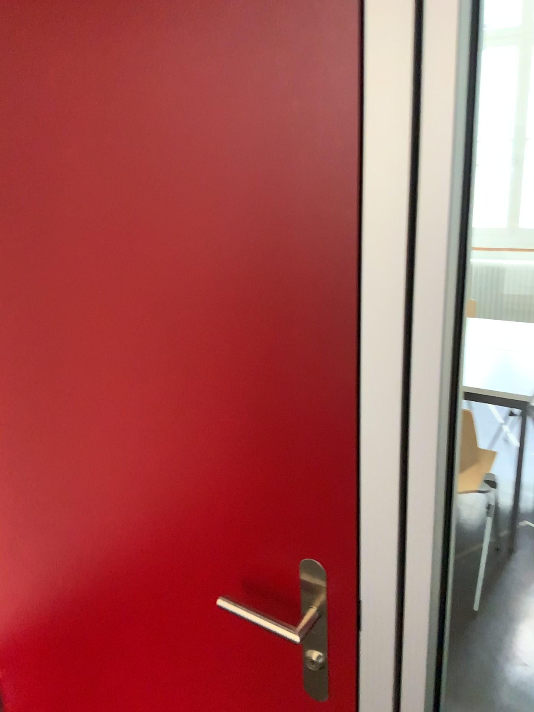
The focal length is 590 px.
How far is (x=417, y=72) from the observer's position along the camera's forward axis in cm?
57

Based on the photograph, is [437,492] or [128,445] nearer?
[437,492]

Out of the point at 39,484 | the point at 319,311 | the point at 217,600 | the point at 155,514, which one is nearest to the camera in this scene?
the point at 319,311

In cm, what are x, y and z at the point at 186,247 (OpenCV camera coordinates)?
(-10, -13, 76)

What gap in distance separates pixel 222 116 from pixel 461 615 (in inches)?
89.6

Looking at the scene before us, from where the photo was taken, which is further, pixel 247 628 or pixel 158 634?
pixel 158 634

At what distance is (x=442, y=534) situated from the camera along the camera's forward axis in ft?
2.24

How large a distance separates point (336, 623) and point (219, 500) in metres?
0.23

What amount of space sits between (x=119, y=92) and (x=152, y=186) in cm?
13

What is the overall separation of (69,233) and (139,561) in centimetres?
55

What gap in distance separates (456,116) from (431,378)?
263mm

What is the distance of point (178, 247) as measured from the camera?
2.53ft

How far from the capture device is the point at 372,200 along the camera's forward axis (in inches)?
23.9

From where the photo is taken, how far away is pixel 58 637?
1.24 m

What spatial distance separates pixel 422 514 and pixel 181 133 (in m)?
0.53

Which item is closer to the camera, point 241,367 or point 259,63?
point 259,63

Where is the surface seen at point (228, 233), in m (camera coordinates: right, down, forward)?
(-0.05, -0.14, 0.72)

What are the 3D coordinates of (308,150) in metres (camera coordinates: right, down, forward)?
(0.05, -0.21, 0.64)

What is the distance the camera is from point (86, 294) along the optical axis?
89cm

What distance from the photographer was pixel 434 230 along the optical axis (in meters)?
0.60

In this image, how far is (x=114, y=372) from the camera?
0.90 metres

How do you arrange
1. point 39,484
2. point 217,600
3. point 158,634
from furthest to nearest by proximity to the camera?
point 39,484 → point 158,634 → point 217,600

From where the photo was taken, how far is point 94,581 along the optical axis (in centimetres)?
109
